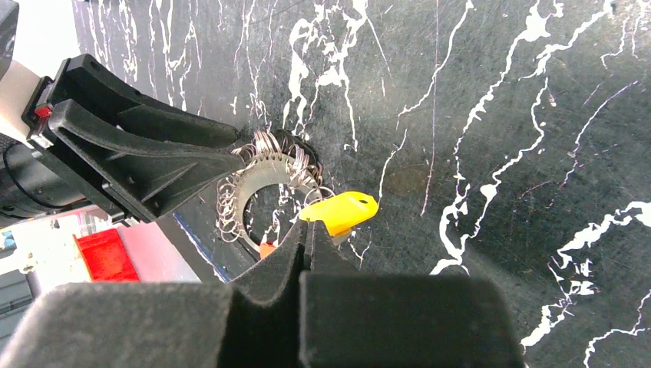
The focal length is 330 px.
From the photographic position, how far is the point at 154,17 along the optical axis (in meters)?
0.352

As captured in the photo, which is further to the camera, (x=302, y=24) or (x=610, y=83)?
(x=302, y=24)

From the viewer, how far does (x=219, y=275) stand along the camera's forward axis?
0.387 metres

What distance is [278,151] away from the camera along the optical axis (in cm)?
24.4

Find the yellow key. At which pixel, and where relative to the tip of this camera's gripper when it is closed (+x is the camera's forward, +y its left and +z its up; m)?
(342,209), offset (0.020, -0.016, 0.006)

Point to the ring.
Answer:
[266,173]

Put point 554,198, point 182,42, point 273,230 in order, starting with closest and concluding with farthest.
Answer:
point 554,198 → point 273,230 → point 182,42

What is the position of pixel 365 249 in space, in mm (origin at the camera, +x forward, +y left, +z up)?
(218, -25, -41)

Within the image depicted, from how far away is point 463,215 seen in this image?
165mm

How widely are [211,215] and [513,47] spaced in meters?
0.330

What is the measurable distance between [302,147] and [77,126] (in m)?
0.132

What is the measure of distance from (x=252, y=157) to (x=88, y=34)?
1.533 feet

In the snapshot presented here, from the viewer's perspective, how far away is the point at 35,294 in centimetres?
219.9

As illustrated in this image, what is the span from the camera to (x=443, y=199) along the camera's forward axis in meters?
0.171

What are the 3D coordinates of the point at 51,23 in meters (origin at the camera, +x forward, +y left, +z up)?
(0.578, 0.482, 0.288)

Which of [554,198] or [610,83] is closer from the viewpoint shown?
[610,83]

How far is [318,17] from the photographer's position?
199mm

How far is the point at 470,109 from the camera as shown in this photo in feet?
0.496

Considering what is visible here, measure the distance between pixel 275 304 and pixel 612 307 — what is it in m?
0.151
